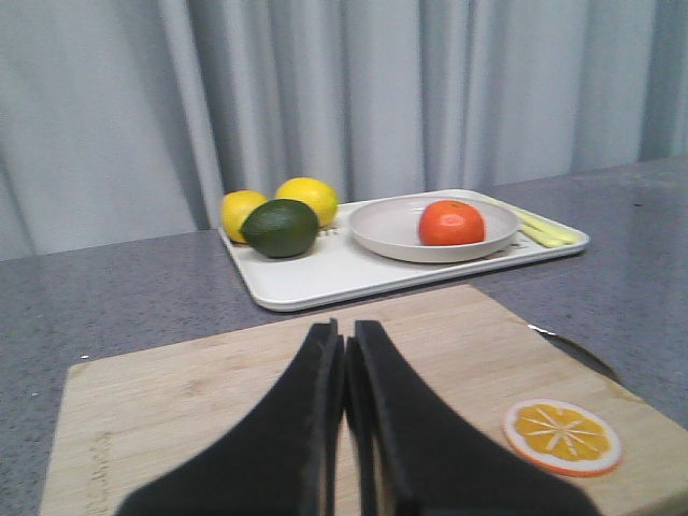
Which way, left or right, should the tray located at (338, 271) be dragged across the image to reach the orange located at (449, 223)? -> right
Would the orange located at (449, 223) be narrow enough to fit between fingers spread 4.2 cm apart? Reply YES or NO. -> NO
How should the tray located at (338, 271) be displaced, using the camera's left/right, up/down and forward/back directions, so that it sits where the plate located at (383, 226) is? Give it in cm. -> 5.7 cm right; 4.9 cm up; 13.3 cm forward
